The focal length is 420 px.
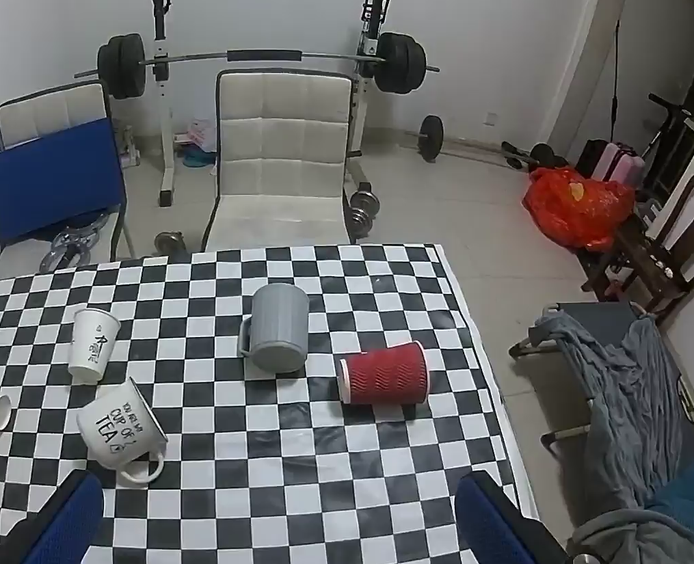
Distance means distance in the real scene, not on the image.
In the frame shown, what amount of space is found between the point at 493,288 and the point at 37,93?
7.001ft

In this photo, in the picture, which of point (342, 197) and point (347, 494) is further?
point (342, 197)

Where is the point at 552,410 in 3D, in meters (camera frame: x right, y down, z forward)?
(0.910, 0.509, 1.630)

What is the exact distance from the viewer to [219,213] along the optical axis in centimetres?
139.2

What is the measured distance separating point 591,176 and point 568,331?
201.4cm

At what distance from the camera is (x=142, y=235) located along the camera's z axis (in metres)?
1.903

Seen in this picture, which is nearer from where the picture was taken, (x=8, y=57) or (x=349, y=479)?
(x=349, y=479)

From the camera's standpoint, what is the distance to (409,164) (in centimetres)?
271.7

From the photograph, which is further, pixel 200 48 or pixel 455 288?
pixel 200 48

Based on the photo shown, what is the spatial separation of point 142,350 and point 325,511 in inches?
15.50

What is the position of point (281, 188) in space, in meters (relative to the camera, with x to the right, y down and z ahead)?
(-0.223, -0.336, 1.473)

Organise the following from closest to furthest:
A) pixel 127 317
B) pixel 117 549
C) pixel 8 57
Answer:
pixel 117 549, pixel 127 317, pixel 8 57

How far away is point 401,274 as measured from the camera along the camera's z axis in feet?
2.807

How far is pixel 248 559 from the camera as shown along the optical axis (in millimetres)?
454

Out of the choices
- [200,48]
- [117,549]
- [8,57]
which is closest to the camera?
[117,549]

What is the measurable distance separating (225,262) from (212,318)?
13.6 centimetres

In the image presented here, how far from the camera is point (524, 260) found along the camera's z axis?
2265mm

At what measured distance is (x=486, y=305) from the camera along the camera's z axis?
196.6 cm

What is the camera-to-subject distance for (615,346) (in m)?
1.549

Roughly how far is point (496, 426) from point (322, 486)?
31.6 centimetres

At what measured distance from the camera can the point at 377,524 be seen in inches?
20.44

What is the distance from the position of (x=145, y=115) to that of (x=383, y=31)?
4.920ft

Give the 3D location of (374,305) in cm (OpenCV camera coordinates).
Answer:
(5.1, 4.3, 78.6)
